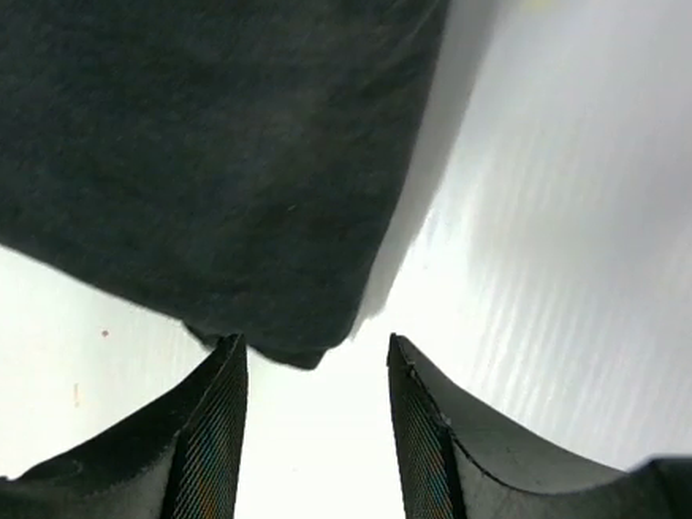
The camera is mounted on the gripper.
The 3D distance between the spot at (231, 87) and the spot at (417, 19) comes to 6.7 centimeters.
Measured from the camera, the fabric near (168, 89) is 21.9 centimeters away.
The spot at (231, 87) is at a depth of 20.9 centimeters.
